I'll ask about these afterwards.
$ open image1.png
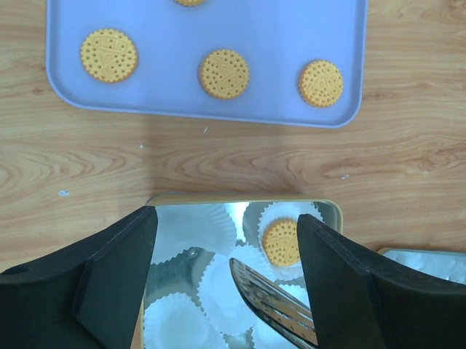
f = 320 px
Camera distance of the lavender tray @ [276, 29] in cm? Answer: 32.3 cm.
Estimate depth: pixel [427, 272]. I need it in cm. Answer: 38.1 cm.
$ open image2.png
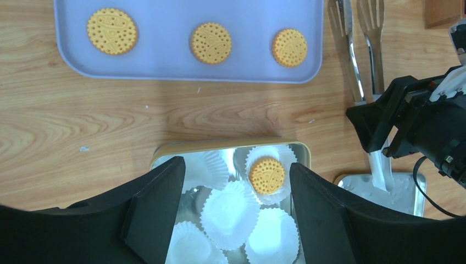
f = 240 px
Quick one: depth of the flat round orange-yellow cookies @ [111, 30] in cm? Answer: 25.0 cm.
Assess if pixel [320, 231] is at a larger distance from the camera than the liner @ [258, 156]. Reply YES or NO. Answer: NO.
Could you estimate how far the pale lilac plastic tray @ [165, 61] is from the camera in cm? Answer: 27.6 cm.
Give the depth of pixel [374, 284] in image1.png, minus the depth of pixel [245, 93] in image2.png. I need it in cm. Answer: -23.7 cm.
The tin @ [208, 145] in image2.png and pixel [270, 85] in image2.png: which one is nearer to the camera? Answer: The tin @ [208, 145] in image2.png.
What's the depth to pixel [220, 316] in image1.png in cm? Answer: 30.5 cm.
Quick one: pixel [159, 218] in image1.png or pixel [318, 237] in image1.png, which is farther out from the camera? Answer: Pixel [159, 218] in image1.png.
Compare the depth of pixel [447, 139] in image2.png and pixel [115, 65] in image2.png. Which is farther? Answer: Pixel [115, 65] in image2.png.
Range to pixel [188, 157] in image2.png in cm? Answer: 26.3 cm.
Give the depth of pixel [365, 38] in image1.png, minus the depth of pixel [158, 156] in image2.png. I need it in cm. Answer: 8.0 cm.
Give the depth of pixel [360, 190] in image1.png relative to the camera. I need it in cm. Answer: 36.0 cm.
